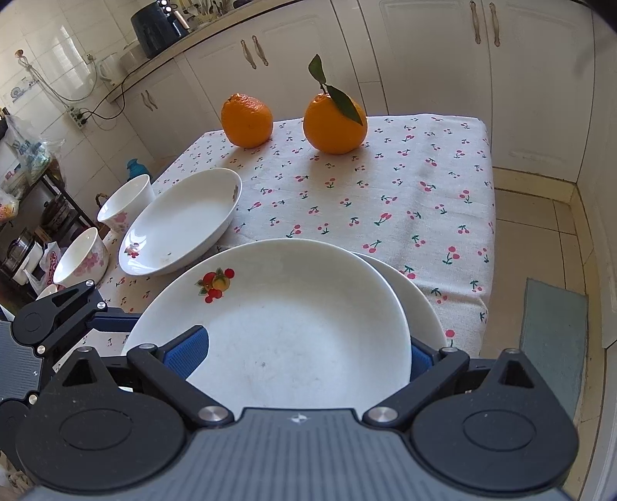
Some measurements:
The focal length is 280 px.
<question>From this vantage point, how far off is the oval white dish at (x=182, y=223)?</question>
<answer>It's roughly 36.8cm from the lens.</answer>
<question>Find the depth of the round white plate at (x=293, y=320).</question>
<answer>16.3cm, roughly.</answer>
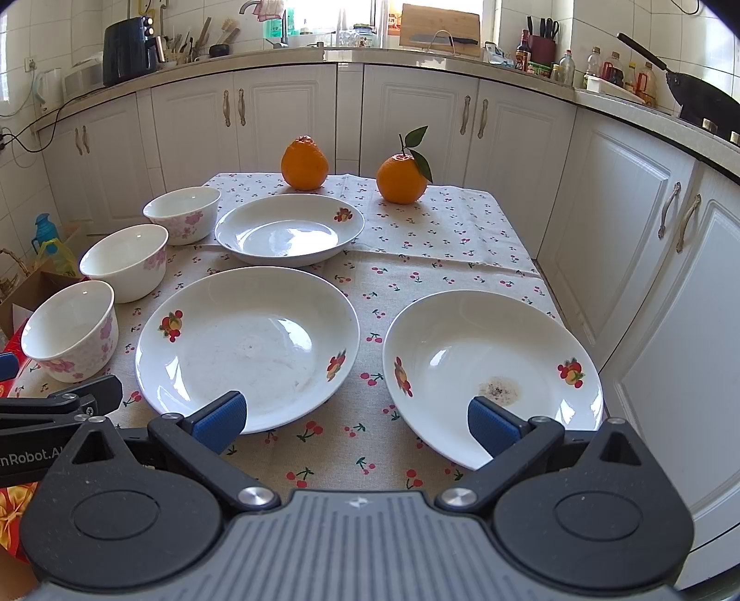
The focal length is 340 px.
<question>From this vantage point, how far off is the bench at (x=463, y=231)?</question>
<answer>It's roughly 47.2cm from the lens.</answer>
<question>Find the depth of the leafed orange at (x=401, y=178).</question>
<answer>49.6cm, roughly.</answer>
